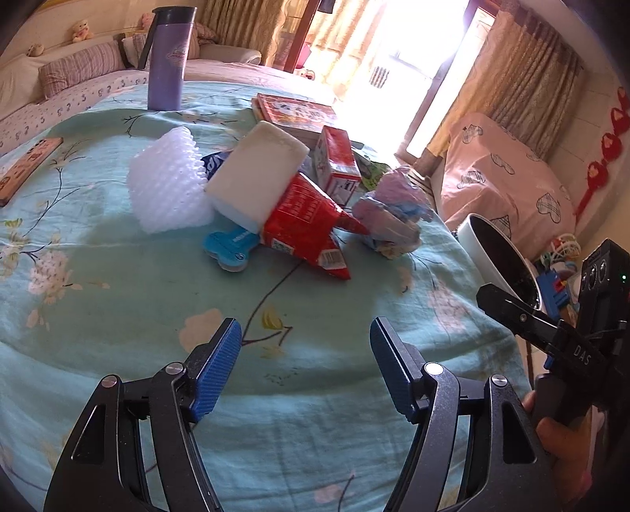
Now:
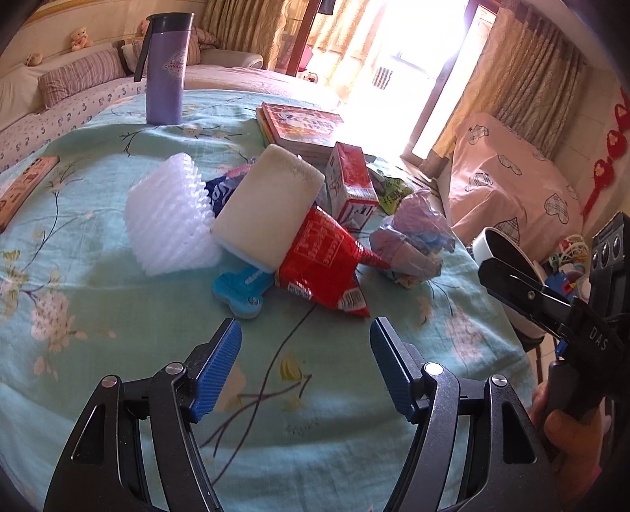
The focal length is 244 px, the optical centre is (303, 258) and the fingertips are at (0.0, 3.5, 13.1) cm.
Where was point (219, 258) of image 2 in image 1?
[211, 218]
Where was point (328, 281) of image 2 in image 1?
[309, 236]
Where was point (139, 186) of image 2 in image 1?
[142, 153]
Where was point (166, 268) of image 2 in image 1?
[162, 224]
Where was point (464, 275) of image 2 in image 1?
[447, 253]
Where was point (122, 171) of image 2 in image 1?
[123, 149]
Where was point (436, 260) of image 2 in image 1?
[414, 227]
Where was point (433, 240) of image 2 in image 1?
[411, 210]
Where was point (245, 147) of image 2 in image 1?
[239, 131]
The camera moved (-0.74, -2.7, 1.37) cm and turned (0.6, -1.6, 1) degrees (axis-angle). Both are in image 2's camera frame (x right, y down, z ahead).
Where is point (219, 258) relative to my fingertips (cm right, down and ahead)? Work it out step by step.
In image 1: (211, 218)
Lens distortion: too large to triangulate
Depth ≈ 15.2 cm
Right of the camera ≈ -5.4 cm
Down from the camera ≈ 0.0 cm
Offset = (right, down, depth) - fingertips = (-5.4, 0.0, 15.2) - (0.0, 3.5, 13.1) = (-5.4, -3.5, 2.1) cm
Between the fingers? no
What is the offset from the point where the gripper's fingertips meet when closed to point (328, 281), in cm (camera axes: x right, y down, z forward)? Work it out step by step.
In image 1: (309, 236)
Lens distortion: small
Without the rotation = (309, 236) rotated by (-0.6, 1.6, -1) degrees = (315, 238)
Parallax in y = 238 - 281 = -43 px
Pixels from centre = 238 - 258 = -20 px
Depth = (focal length × move down - pixels from centre × move ahead) / parallax = (244 × (-2.7) - (-20) × 1.37) / (-43) = (-658.8 - (-27.4)) / (-43) = -631.4 / (-43) = 14.7 cm
Right of the camera = (x - centre x) × depth / focal length = (328 - 303) × 14.7 / 244 = 1.5 cm
Down from the camera = (y - centre y) × depth / focal length = (281 - 258) × 14.7 / 244 = 1.4 cm
Offset = (right, down, depth) - fingertips = (1.5, 1.4, 14.7) - (0.0, 3.5, 13.1) = (1.5, -2.1, 1.6) cm
Between the fingers? no
